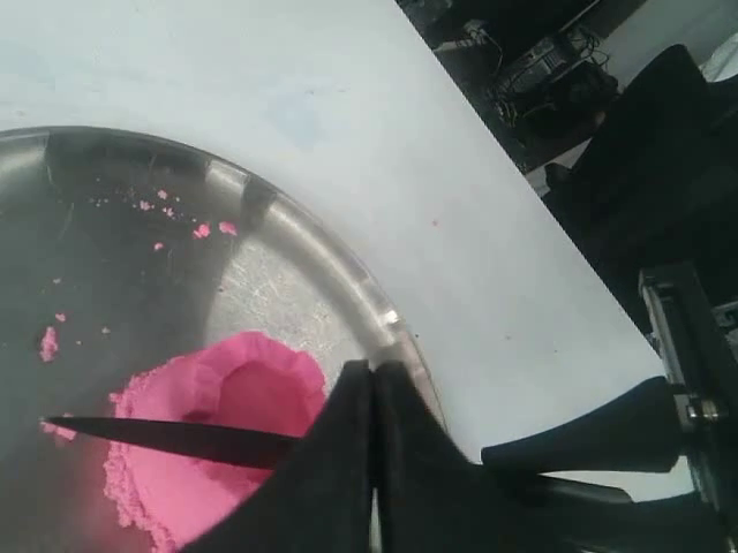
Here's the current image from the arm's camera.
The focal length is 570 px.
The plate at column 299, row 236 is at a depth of 11 inches.
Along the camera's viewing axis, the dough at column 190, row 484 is 7 inches out.
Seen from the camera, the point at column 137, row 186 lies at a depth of 9 inches.
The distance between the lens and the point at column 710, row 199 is 32 inches.
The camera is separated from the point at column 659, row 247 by 36 inches.
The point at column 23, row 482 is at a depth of 6 inches.
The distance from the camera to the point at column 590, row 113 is 117 inches.
